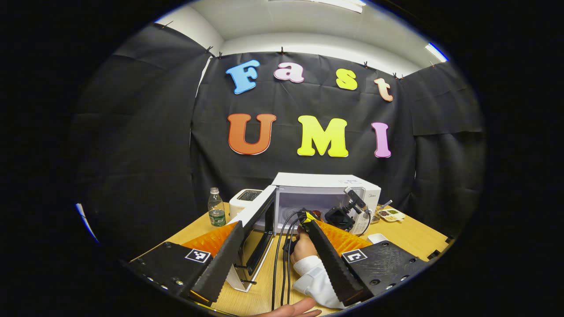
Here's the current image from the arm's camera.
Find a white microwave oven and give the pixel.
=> (326, 187)
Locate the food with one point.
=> I can't find the food in this picture.
